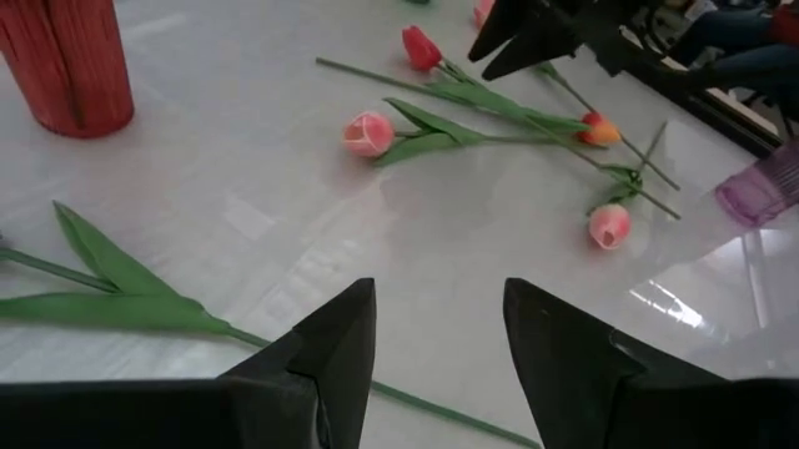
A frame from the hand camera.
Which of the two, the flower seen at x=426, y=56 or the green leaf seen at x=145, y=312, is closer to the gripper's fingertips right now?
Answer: the green leaf
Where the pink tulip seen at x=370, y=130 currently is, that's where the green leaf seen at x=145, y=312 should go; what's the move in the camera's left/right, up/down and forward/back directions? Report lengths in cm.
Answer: 10.2 centimeters right / 10.9 centimeters up / 8.7 centimeters forward
